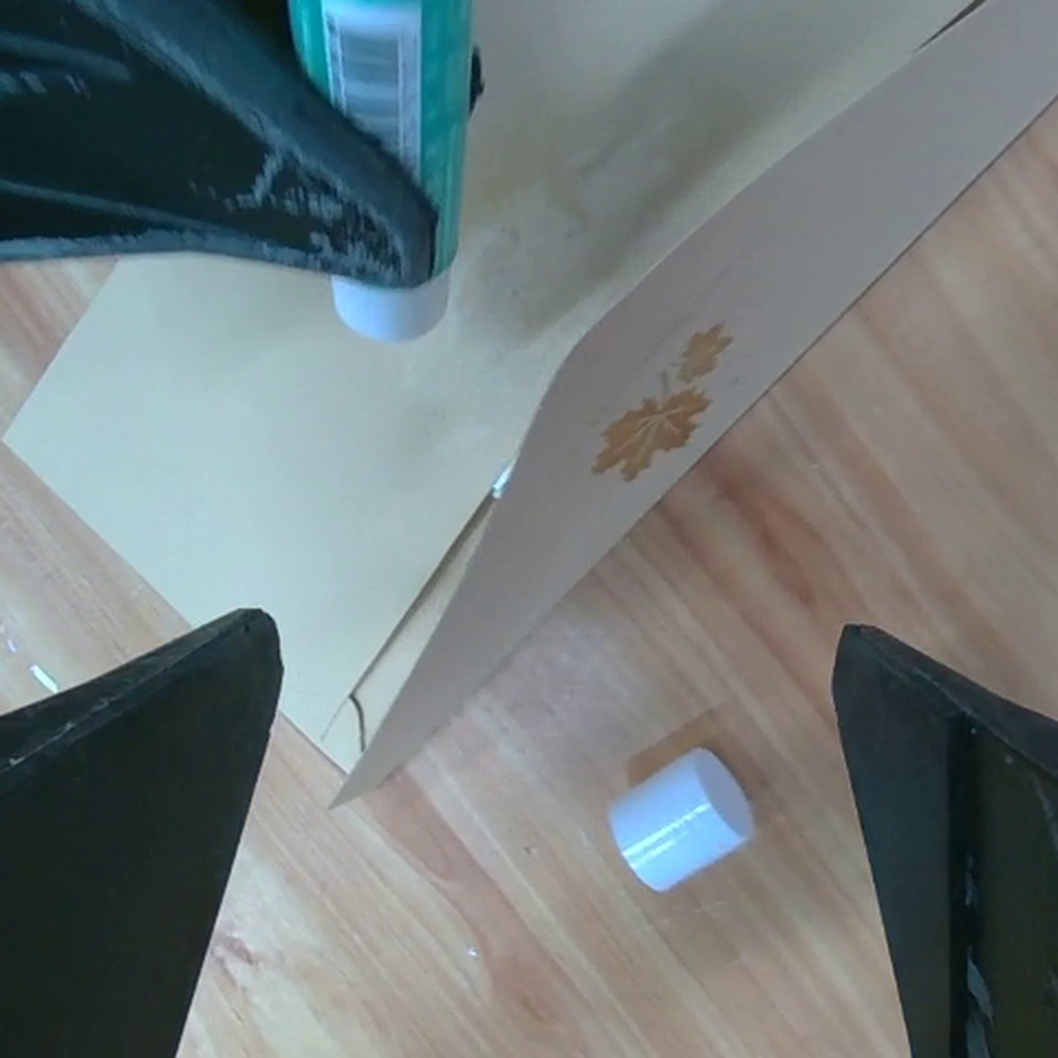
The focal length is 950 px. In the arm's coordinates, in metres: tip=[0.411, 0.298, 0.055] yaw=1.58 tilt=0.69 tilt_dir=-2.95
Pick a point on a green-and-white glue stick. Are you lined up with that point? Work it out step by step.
Green-and-white glue stick: at (382, 45)
Going straight down, the gripper lands at: (588, 580)
Error right in the picture: about -0.008 m
Error up in the picture: about 0.076 m
Picture right, in the arm's axes = (cos(yaw), sin(yaw)) = (cos(1.58), sin(1.58)) = (-0.009, 1.000)
Picture up, in the arm's axes = (-sin(yaw), cos(yaw)) = (-1.000, -0.009)
Move = error right * picture right + error up * picture up = -0.008 * (-0.009, 1.000) + 0.076 * (-1.000, -0.009) = (-0.076, -0.009) m
Goal = tip + move = (0.411, 0.298) + (-0.076, -0.009) = (0.335, 0.289) m
Length of the move = sqrt((-0.076)^2 + (-0.009)^2) = 0.077 m
Lined up (within 0.02 m)? 0.077 >= 0.02, so no
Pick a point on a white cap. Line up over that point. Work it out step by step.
White cap: at (679, 814)
Going straight down, the gripper lands at: (588, 580)
Error right in the picture: about 0.019 m
Error up in the picture: about -0.040 m
Picture right, in the arm's axes = (cos(yaw), sin(yaw)) = (cos(1.58), sin(1.58)) = (-0.009, 1.000)
Picture up, in the arm's axes = (-sin(yaw), cos(yaw)) = (-1.000, -0.009)
Move = error right * picture right + error up * picture up = 0.019 * (-0.009, 1.000) + (-0.040) * (-1.000, -0.009) = (0.040, 0.019) m
Goal = tip + move = (0.411, 0.298) + (0.040, 0.019) = (0.451, 0.317) m
Length of the move = sqrt(0.040^2 + 0.019^2) = 0.044 m
Lined up before moving (within 0.02 m)? 0.044 >= 0.02, so no
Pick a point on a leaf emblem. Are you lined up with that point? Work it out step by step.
Leaf emblem: at (655, 428)
Going straight down, the gripper lands at: (588, 580)
Error right in the picture: about 0.014 m
Error up in the picture: about 0.031 m
Picture right, in the arm's axes = (cos(yaw), sin(yaw)) = (cos(1.58), sin(1.58)) = (-0.009, 1.000)
Picture up, in the arm's axes = (-sin(yaw), cos(yaw)) = (-1.000, -0.009)
Move = error right * picture right + error up * picture up = 0.014 * (-0.009, 1.000) + 0.031 * (-1.000, -0.009) = (-0.031, 0.014) m
Goal = tip + move = (0.411, 0.298) + (-0.031, 0.014) = (0.380, 0.312) m
Length of the move = sqrt((-0.031)^2 + 0.014^2) = 0.034 m
Lined up (within 0.02 m)? 0.034 >= 0.02, so no
